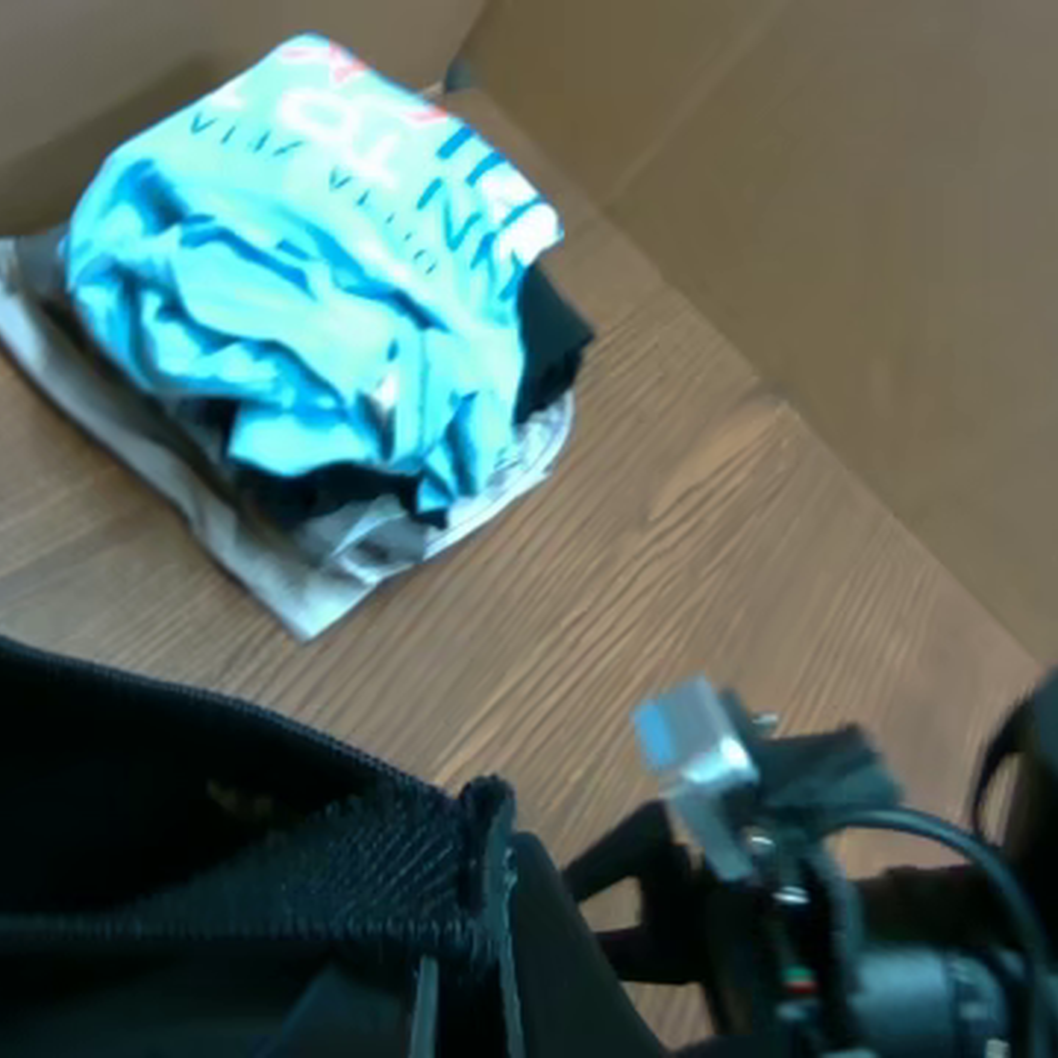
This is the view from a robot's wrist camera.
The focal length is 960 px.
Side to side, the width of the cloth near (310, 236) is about 22.4 cm.
